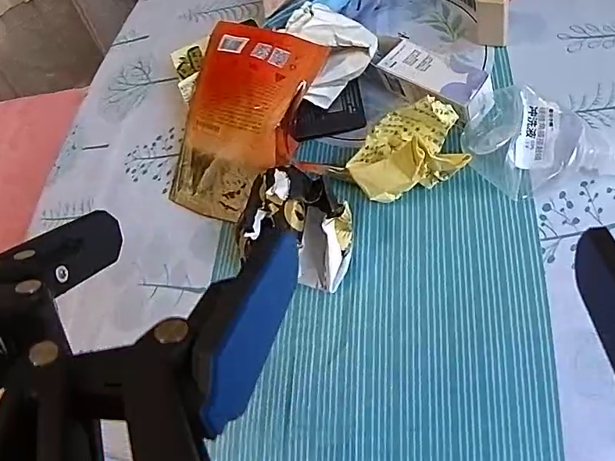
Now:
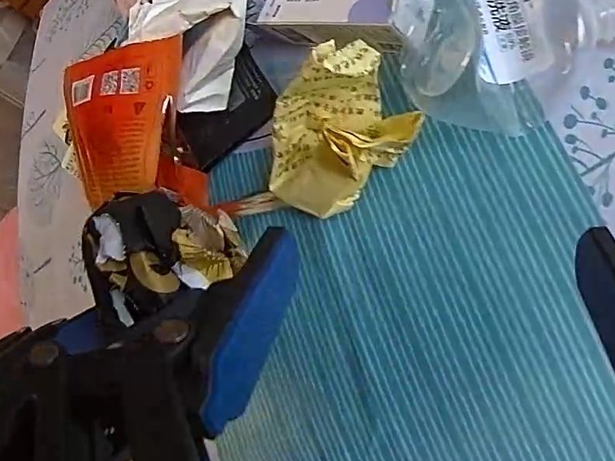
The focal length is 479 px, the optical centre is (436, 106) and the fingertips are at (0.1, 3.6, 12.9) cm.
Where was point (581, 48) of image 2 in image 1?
[568, 167]
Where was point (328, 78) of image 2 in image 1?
[427, 115]
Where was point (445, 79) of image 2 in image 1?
[487, 148]
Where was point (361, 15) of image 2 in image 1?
[449, 92]
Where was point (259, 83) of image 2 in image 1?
[356, 104]
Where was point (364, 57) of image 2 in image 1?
[450, 115]
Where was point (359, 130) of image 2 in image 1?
[428, 153]
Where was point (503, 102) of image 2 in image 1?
[513, 177]
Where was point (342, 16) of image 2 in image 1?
[437, 88]
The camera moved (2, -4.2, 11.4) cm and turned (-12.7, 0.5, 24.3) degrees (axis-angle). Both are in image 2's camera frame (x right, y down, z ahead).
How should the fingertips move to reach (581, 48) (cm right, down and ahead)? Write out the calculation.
Match in image 1: (568, 167)
Lens distortion: too large to triangulate
Estimated depth: about 18.7 cm
Right of the camera: about 5.9 cm
Down from the camera: about -2.4 cm
From the fingertips = (right, down, depth) - fingertips = (5.9, -2.4, 18.7) - (0.1, 3.6, 12.9) = (5.8, -6.0, 5.8) cm
Between the fingers? no
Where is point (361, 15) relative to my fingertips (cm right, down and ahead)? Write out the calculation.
Match in image 1: (449, 92)
Lens distortion: small
With the camera's turn undone = (449, 92) rotated by (12.7, -0.5, -24.3) degrees = (415, -17)
Parallax in x = 415 - 361 = 54 px
Pixels from centre = 415 - 436 = -21 px
Depth = (focal length * move right - pixels from centre * move ahead) / parallax = (479 * 2 - (-21) * 11.4) / 54 = (958 - (-239.4)) / 54 = 1197.4 / 54 = 22.2 cm
Right of the camera = (x - centre x) * depth / focal length = (361 - 436) * 22.2 / 479 = -3.5 cm
Down from the camera = (y - centre y) * depth / focal length = (15 - 106) * 22.2 / 479 = -4.2 cm
From the fingertips = (right, down, depth) - fingertips = (-3.5, -4.2, 22.2) - (0.1, 3.6, 12.9) = (-3.6, -7.8, 9.3) cm
Between the fingers? no
